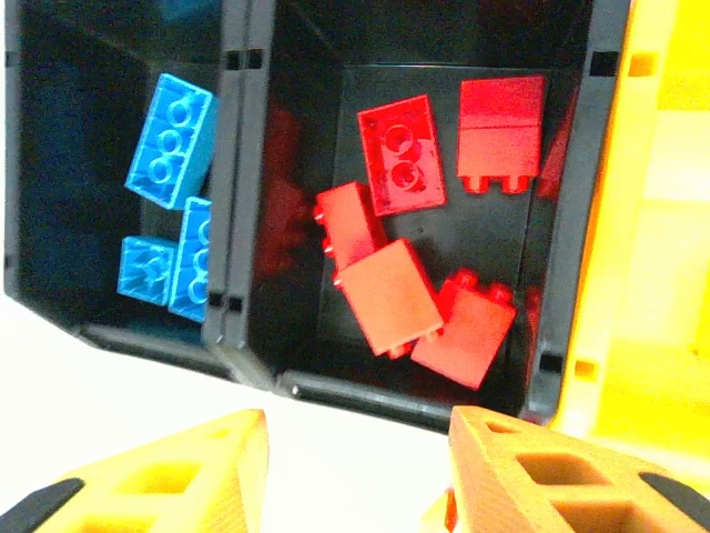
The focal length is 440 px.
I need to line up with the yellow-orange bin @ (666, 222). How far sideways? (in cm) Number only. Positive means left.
-13.4
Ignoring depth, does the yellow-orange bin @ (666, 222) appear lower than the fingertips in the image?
no
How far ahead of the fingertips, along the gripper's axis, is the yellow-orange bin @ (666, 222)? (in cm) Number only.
10.8
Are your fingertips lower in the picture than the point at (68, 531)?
no
